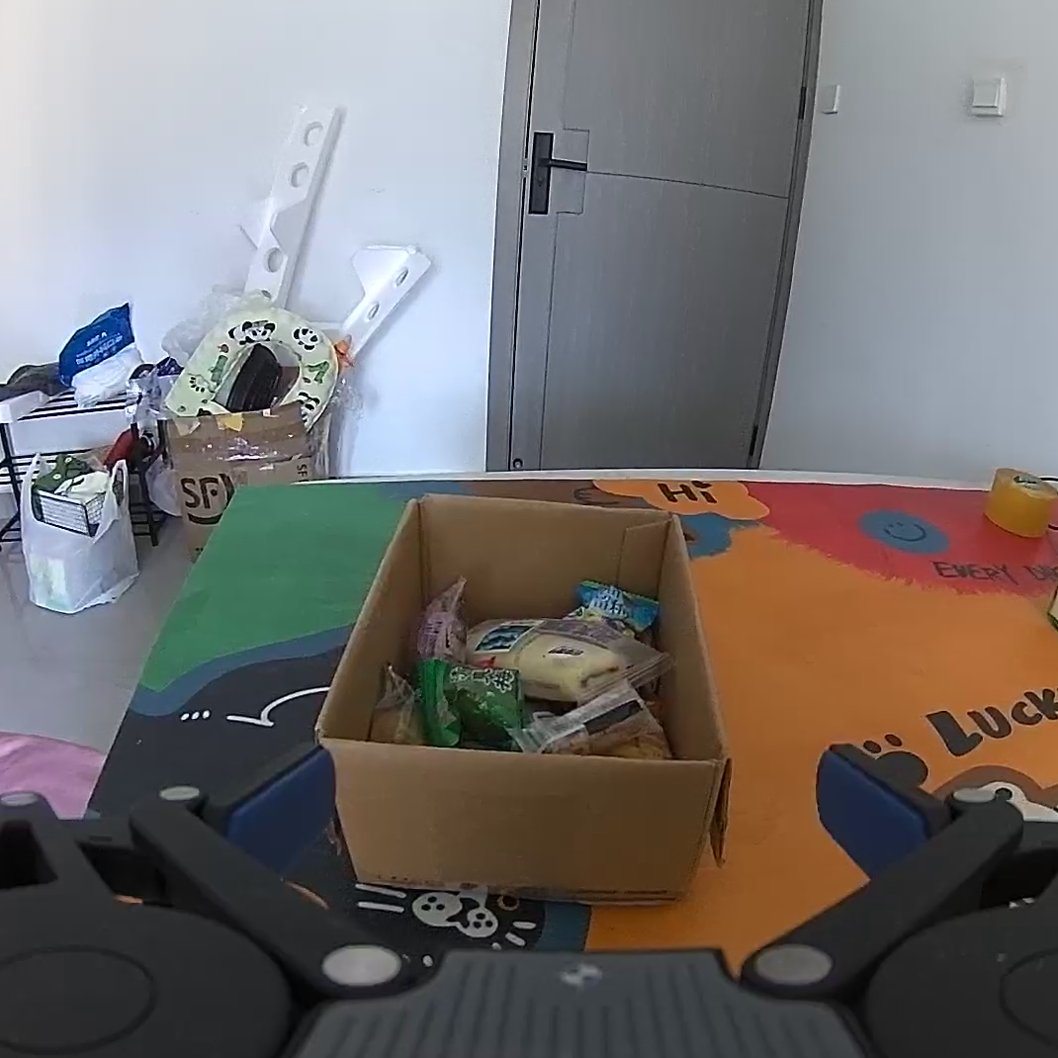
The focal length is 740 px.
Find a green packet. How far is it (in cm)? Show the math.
Position in the image: (468, 706)
Endpoints: (420, 702), (523, 707)
Size in the image = sqrt((523 - 420)^2 + (707 - 702)^2) = 103 px
Real size: about 4.8 cm
Distance from the camera = focal length * real size / size in the image = 740 * 4.8 / 103 = 34.5 cm
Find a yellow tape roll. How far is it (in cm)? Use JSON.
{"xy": [1022, 500], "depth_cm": 68.4}
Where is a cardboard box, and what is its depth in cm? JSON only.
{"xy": [567, 827], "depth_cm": 26.9}
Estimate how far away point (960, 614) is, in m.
0.548
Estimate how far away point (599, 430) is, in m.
2.186
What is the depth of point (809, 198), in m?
1.833
